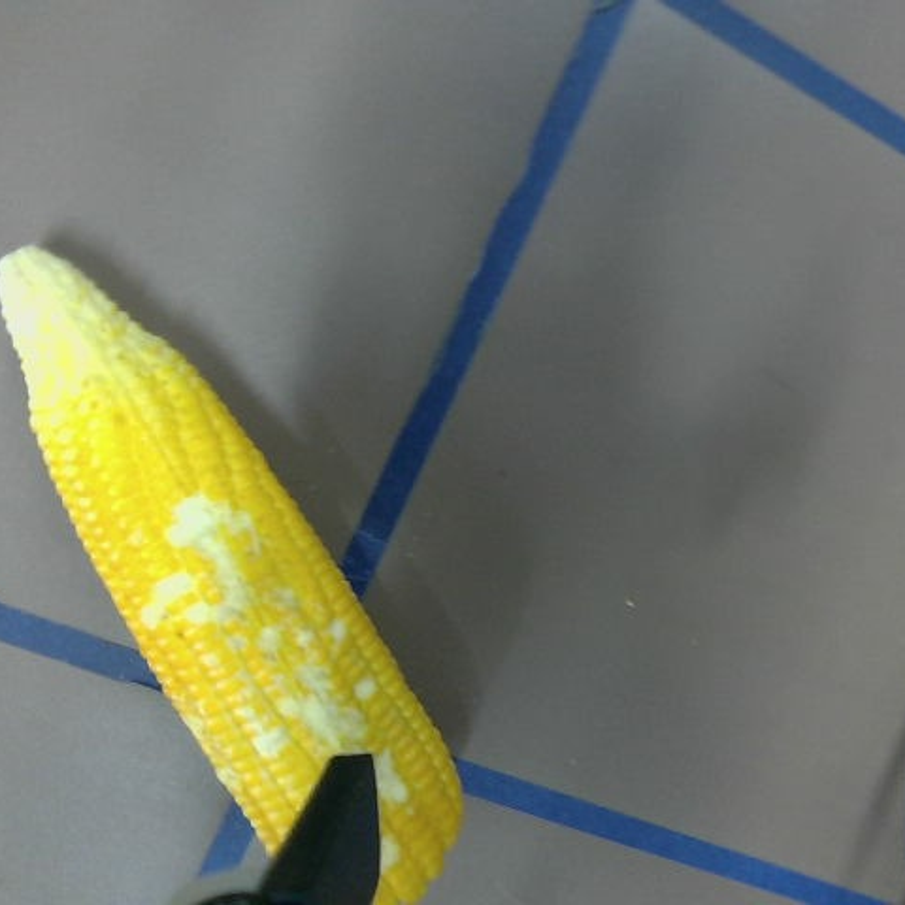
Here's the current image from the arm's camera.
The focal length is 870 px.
**Figure out whether the corn lies left or right of the hand.**
left

**Up or down relative to the camera picture to get the arm pointing at the corn?**
up

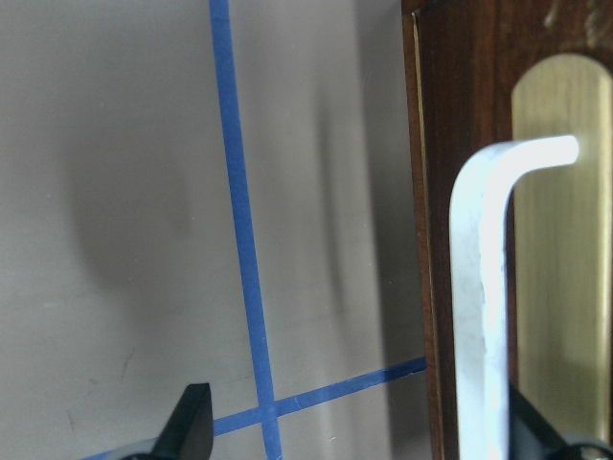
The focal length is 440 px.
**Figure out whether the metal handle located at [479, 287] lies left or right of the hand.**
right

**Up or down relative to the camera picture to get the arm pointing at the metal handle located at [479, 287]?**
up

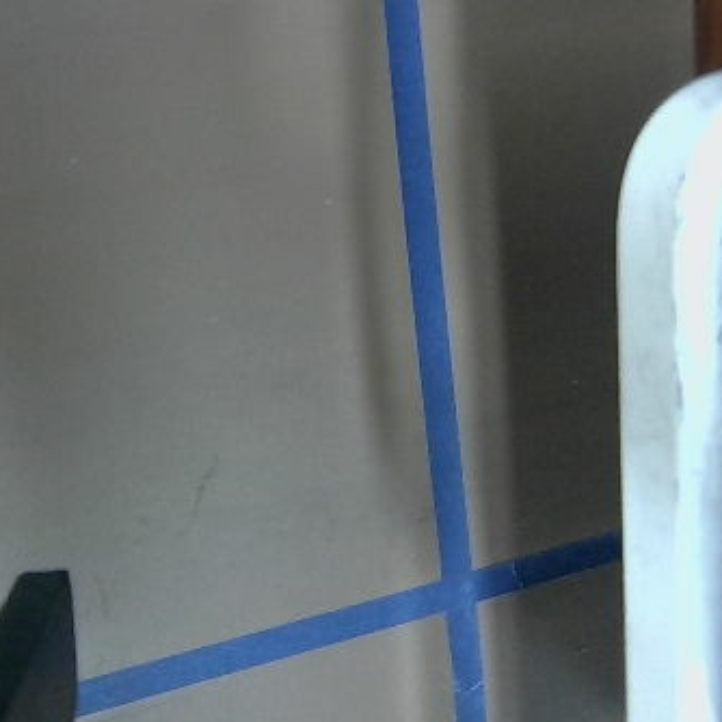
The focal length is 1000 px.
**Figure out whether the bent metal handle located at [677, 398] lies left or right of the hand.**
right

**Up or down relative to the camera picture to get the arm pointing at the bent metal handle located at [677, 398]?**
up

